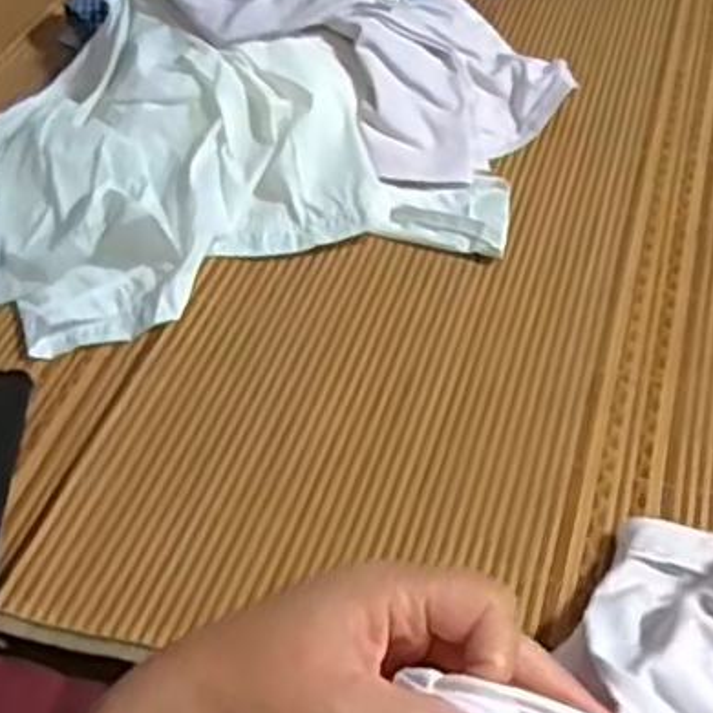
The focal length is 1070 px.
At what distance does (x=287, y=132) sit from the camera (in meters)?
0.693

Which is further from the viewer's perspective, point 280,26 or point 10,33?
point 10,33

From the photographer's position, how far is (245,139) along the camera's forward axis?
69.4 cm

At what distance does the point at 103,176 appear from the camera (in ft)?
2.282

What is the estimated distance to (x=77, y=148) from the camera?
27.80 inches

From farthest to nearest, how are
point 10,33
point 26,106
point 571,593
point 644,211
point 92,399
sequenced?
point 10,33 > point 26,106 > point 644,211 > point 92,399 > point 571,593

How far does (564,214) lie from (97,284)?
299mm

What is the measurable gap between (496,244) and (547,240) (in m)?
0.036

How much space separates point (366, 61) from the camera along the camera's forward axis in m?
0.709

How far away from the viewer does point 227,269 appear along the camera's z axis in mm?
660

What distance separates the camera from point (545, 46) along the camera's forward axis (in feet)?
2.703

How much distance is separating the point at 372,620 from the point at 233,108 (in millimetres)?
421

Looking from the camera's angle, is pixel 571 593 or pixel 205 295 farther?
pixel 205 295

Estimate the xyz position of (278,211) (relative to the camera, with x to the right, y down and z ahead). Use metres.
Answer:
(-0.049, -0.093, 0.681)

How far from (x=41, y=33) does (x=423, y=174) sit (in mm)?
363

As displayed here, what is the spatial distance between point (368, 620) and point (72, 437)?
0.280 m

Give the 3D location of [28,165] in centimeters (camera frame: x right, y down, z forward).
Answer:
(-21.9, -12.8, 71.9)

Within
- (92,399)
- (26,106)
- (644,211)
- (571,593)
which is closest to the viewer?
(571,593)

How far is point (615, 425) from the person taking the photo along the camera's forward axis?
57.0 cm

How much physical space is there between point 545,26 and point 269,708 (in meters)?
0.649

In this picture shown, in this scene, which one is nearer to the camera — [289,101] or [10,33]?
[289,101]

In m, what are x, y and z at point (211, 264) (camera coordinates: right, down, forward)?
(-0.088, -0.057, 0.657)

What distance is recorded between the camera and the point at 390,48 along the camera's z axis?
0.714m
